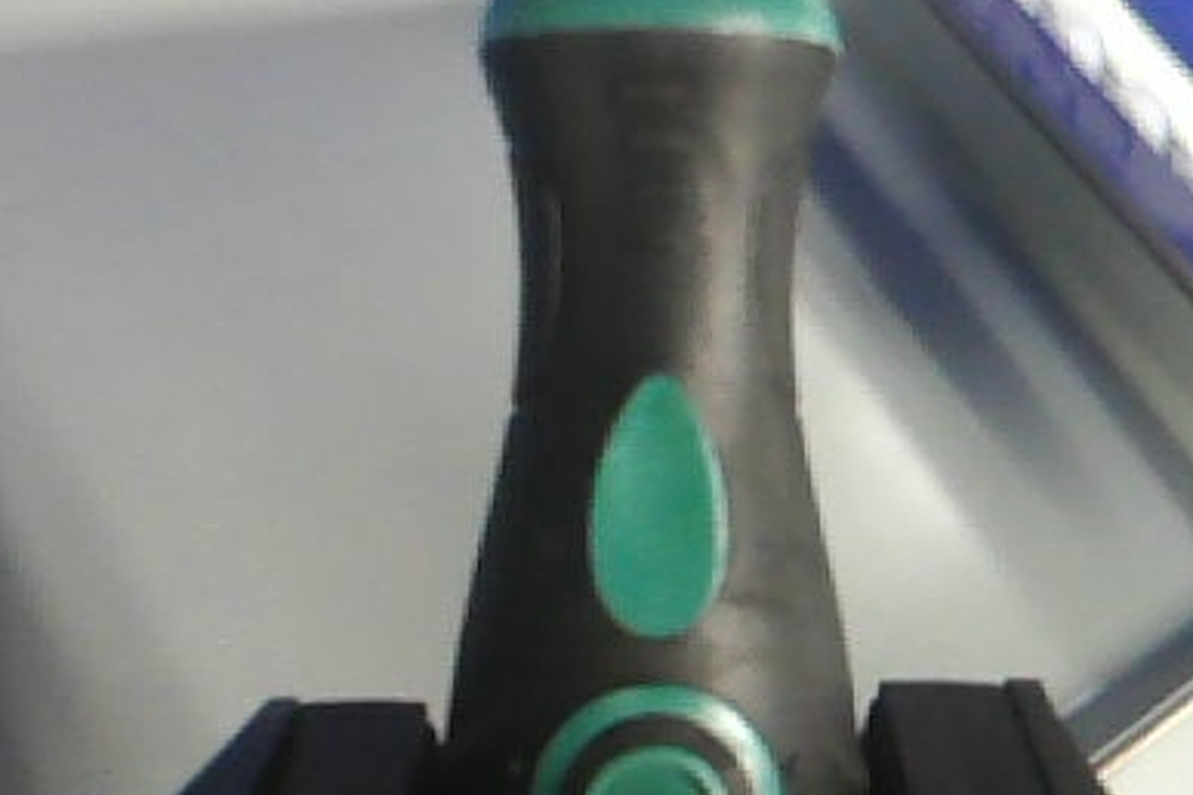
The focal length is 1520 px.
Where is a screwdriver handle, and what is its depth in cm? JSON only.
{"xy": [648, 765], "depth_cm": 9.6}
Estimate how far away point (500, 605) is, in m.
0.10
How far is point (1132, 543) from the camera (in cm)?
37.4
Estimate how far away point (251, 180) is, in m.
0.32
